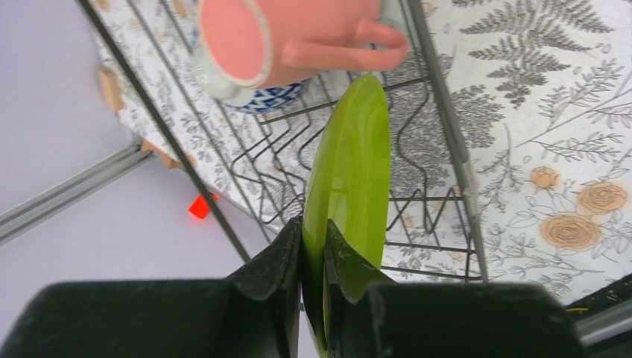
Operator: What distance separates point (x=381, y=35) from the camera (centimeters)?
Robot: 20.6
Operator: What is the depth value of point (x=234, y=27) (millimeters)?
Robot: 171
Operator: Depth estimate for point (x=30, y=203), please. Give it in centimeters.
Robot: 53.4
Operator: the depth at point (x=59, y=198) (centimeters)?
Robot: 55.9
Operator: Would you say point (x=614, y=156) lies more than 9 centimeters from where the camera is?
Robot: yes
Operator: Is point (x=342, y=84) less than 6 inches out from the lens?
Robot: no
